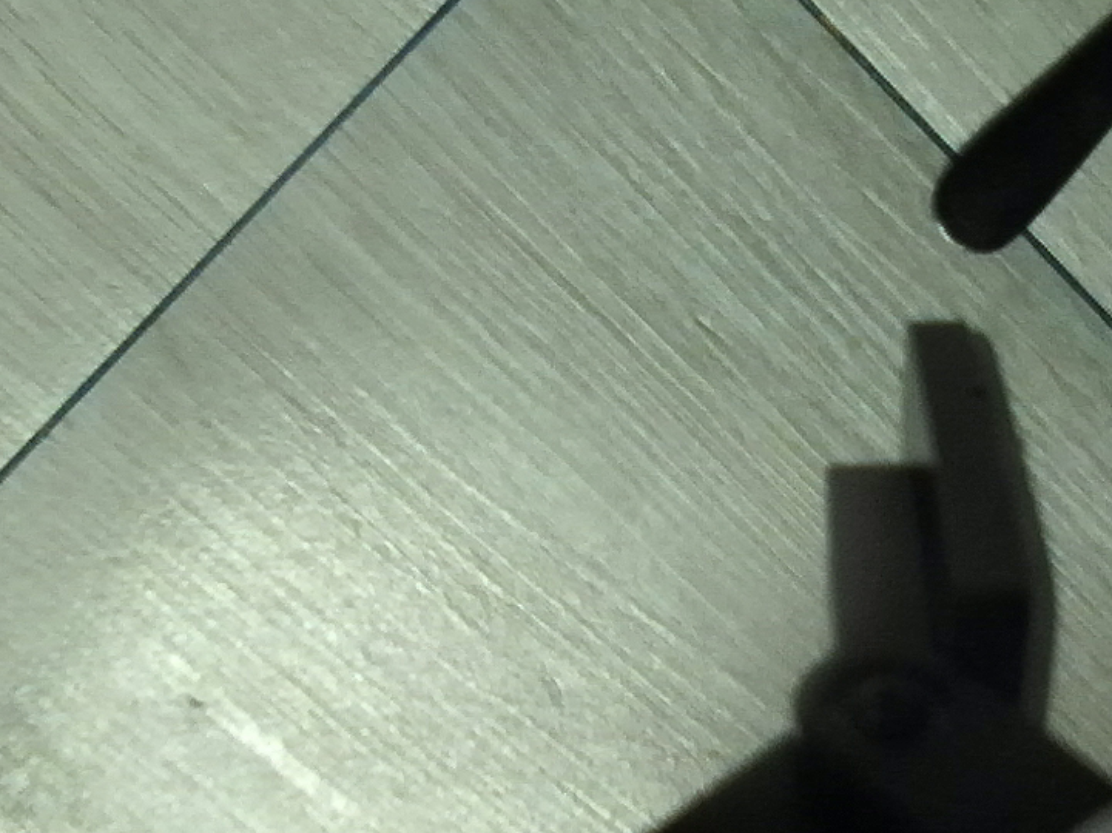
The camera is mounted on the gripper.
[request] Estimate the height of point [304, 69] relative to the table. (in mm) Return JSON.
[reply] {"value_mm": 0}
